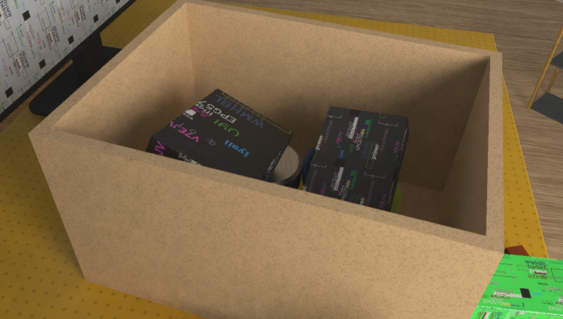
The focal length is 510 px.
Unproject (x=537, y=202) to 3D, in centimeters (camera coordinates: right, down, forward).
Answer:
(84.9, 14.1, 167.2)

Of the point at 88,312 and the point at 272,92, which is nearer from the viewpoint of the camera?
the point at 88,312

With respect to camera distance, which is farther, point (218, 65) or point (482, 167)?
point (218, 65)

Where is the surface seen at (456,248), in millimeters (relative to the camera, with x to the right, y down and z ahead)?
(129, 65, 371)

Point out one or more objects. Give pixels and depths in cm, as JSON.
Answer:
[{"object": "monitor", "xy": [34, 44], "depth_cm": 68.9}]

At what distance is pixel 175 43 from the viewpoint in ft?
2.113

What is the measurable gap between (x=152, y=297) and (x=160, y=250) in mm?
97

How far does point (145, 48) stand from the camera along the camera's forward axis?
22.70 inches

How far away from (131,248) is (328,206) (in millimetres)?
232

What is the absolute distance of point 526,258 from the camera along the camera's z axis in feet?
1.719

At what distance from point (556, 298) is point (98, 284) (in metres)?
0.488

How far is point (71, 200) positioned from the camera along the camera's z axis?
1.608ft

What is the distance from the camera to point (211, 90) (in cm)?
72.7

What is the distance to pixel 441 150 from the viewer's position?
0.670 meters

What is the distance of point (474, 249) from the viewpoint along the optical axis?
0.367 metres

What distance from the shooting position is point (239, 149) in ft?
1.697

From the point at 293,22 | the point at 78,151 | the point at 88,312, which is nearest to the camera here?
the point at 78,151

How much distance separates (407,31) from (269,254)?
76.9 centimetres
